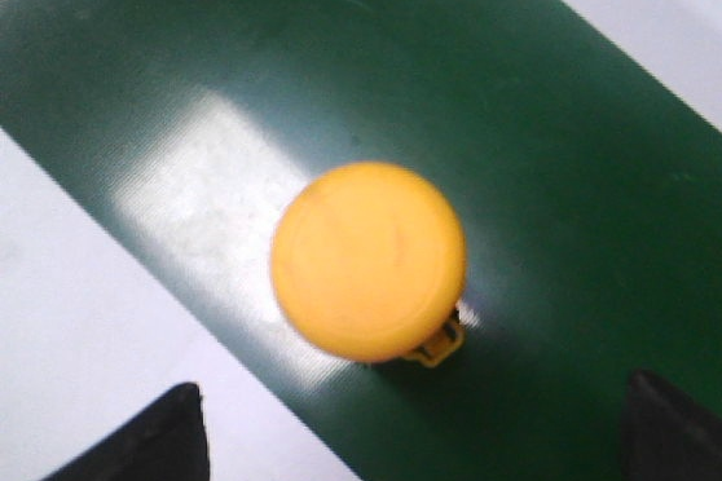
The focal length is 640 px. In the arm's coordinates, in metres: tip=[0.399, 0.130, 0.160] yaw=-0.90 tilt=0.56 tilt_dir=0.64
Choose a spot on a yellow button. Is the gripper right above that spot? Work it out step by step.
Yellow button: pixel (369, 245)
Where the gripper would land: (420, 411)
Error right in the picture ≈ -0.009 m
Error up in the picture ≈ 0.032 m
Picture right, in the arm's axes = (cos(yaw), sin(yaw)) = (cos(-0.90), sin(-0.90)) = (0.622, -0.783)
Picture up, in the arm's axes = (-sin(yaw), cos(yaw)) = (0.783, 0.622)
Move = error right × picture right + error up × picture up = -0.009 × (0.622, -0.783) + 0.032 × (0.783, 0.622) = (0.019, 0.027) m
Goal = tip + move = (0.399, 0.130) + (0.019, 0.027) = (0.418, 0.157) m
Distance to move = √(0.019² + 0.027²) = 0.033 m
Lined up (within 0.02 m)? 0.033 ≥ 0.02, so no
